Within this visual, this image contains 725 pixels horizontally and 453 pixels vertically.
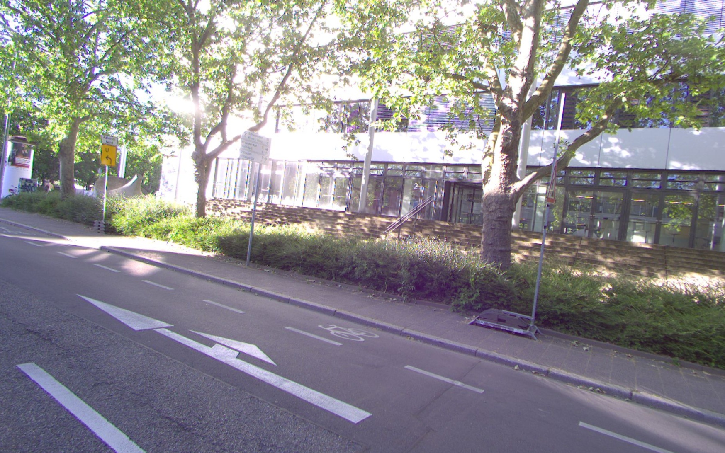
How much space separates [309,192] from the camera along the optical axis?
2849cm

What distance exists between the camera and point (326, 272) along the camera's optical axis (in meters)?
10.3

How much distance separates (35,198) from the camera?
67.3 ft

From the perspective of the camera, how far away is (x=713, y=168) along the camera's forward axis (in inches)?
634

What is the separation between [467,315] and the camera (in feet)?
26.4

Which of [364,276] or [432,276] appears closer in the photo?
[432,276]

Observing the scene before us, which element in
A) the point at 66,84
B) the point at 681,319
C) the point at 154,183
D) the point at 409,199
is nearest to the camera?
the point at 681,319

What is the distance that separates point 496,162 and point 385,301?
370 cm

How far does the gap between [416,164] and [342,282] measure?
48.7 feet

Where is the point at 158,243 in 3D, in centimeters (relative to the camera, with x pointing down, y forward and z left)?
(54, 1400, 691)

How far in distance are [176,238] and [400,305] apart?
28.3ft

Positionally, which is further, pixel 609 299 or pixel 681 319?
pixel 609 299

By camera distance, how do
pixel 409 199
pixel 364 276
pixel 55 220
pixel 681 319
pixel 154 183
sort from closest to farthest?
pixel 681 319 → pixel 364 276 → pixel 55 220 → pixel 409 199 → pixel 154 183

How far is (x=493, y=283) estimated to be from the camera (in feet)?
26.5

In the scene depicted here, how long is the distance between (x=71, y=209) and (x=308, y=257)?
1254 cm

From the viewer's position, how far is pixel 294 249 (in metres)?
11.0

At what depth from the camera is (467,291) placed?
818cm

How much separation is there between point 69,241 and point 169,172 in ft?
82.3

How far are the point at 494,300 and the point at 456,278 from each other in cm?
89

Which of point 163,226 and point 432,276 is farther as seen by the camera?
point 163,226

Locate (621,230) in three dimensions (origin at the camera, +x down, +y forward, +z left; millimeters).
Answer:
(167, 17891, -11447)

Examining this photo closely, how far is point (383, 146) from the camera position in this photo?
80.5 feet

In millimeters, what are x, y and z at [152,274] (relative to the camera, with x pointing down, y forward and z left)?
(1035, 9267, 4713)
